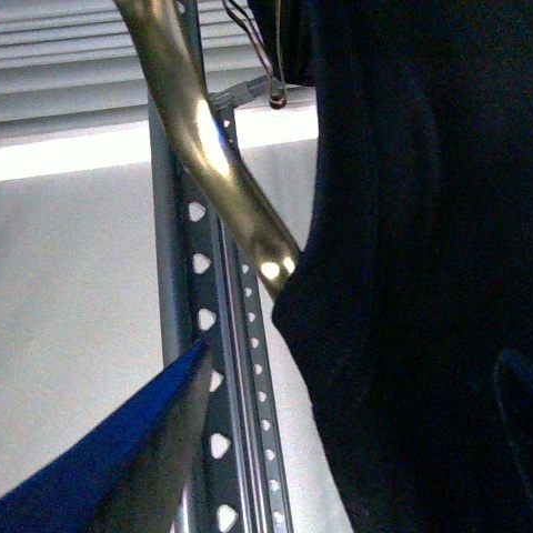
Prompt: How far from the camera would you say the rail seen at (205,322) is?
Response: About 16.0 inches.

Prompt: Must the jaws be moved left so they line up with the rail seen at (205,322)?
Response: Yep.

